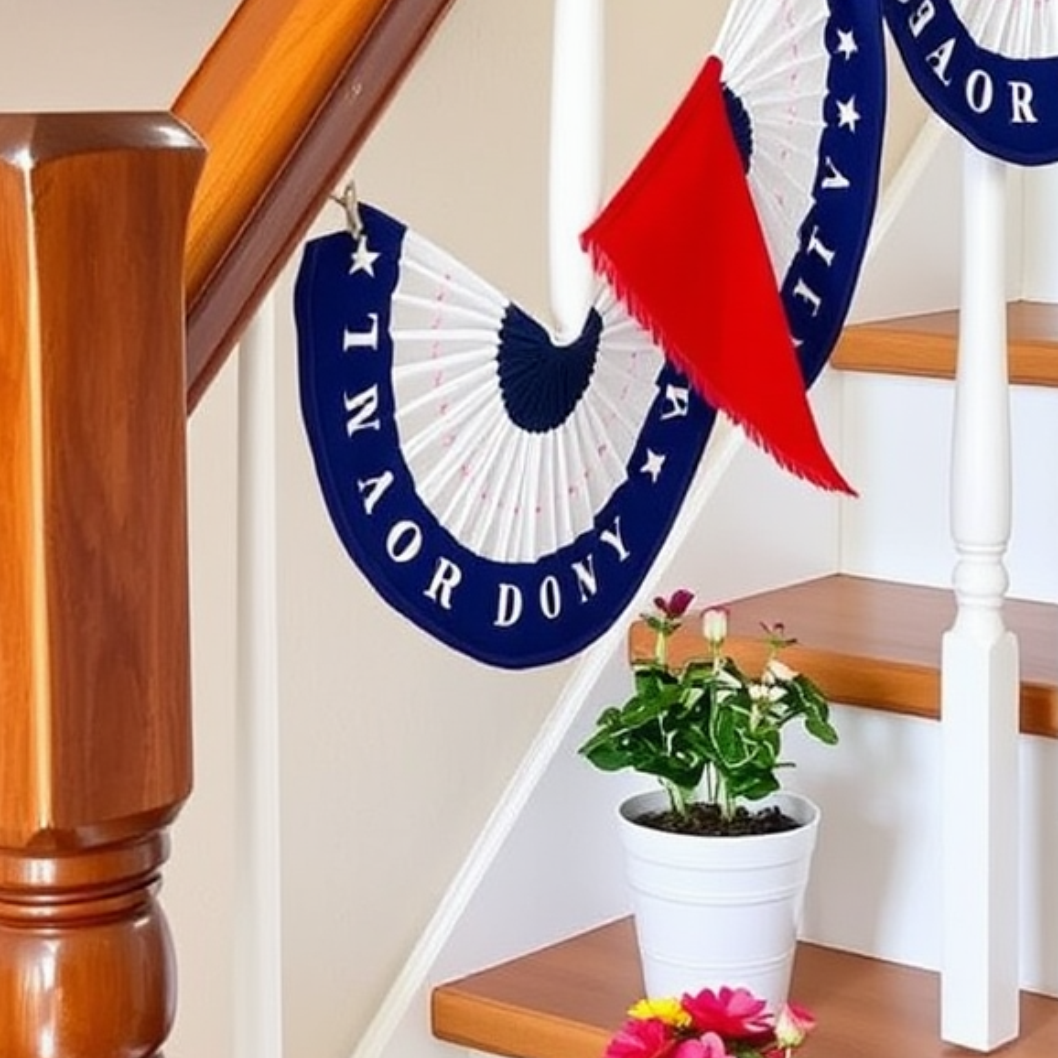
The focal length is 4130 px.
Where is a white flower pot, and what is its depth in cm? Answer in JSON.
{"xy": [718, 901], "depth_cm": 211.1}
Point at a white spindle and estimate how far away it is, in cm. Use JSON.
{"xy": [982, 321], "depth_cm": 201.9}
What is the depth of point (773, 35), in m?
1.804
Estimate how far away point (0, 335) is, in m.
1.372
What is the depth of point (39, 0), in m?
2.060
